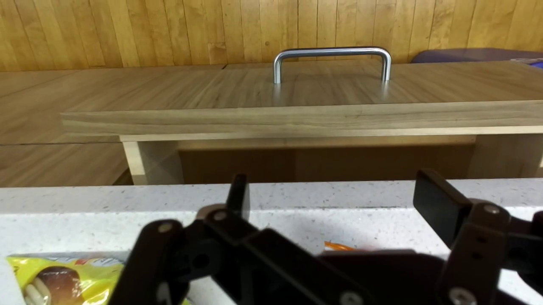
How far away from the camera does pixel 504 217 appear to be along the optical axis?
10.6 cm

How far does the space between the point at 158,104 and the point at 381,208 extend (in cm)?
18.5

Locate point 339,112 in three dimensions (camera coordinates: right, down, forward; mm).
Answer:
(48, -27, 229)

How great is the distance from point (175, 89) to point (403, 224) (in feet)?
0.730

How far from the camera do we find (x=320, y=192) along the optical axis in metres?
0.230

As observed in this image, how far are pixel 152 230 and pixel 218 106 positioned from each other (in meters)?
0.144

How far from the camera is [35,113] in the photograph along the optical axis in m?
0.542

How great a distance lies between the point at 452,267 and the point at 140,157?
0.253 metres

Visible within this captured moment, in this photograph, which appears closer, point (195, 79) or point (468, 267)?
point (468, 267)

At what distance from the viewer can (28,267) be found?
0.738ft

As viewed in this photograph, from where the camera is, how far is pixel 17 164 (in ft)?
1.200

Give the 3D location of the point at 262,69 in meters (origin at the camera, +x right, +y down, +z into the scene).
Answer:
(-0.014, -0.092, 0.357)

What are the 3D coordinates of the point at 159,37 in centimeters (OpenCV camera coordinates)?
(-36.2, -35.0, 97.4)

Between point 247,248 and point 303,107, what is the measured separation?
0.504 feet

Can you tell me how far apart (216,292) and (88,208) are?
11.6cm

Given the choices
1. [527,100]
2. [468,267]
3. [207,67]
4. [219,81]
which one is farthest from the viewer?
[207,67]

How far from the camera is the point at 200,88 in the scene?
11.30 inches

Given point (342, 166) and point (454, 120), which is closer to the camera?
point (454, 120)

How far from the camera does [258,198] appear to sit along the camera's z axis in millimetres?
227

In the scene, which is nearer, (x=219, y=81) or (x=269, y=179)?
(x=219, y=81)

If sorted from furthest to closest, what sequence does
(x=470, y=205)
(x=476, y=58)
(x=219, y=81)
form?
1. (x=476, y=58)
2. (x=219, y=81)
3. (x=470, y=205)

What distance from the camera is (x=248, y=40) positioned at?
3.170 ft

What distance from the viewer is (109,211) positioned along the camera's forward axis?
0.720ft
